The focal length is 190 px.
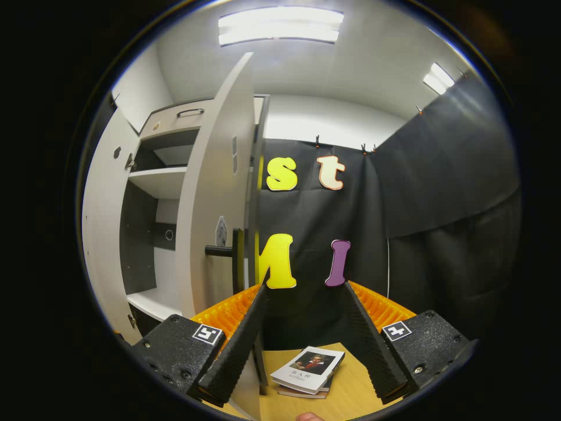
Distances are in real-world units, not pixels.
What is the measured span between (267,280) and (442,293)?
0.861 metres

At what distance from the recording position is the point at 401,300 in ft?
2.558

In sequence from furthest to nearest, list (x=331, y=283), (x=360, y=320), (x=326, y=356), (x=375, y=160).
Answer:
(x=375, y=160) > (x=331, y=283) > (x=326, y=356) > (x=360, y=320)

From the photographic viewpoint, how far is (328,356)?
1.599 feet

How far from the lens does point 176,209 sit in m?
0.697

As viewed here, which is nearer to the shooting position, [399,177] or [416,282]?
[416,282]

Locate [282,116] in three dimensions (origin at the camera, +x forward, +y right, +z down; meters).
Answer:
(1.469, 0.005, -0.923)

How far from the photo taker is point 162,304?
505mm

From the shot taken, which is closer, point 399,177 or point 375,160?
point 399,177

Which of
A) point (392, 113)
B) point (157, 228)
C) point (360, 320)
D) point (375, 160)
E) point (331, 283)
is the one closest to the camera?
point (360, 320)

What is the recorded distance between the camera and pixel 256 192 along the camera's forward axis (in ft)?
1.114

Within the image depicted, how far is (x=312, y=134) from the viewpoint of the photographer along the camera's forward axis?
1.271 metres

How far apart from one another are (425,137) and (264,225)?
39.88 inches

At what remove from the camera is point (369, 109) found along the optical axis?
5.465ft

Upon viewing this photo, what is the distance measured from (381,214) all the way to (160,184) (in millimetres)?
1115

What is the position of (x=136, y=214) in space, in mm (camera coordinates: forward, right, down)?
(575, -548, 1)

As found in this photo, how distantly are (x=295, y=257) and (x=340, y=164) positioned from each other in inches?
26.41

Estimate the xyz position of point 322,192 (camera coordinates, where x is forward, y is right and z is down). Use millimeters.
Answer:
(977, 219, -109)

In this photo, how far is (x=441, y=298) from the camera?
56.6 centimetres

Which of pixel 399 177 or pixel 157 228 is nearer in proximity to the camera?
pixel 157 228

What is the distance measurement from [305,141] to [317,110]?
0.768 m

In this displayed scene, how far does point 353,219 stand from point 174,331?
104.9 cm

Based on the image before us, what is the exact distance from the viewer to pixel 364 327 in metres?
0.081
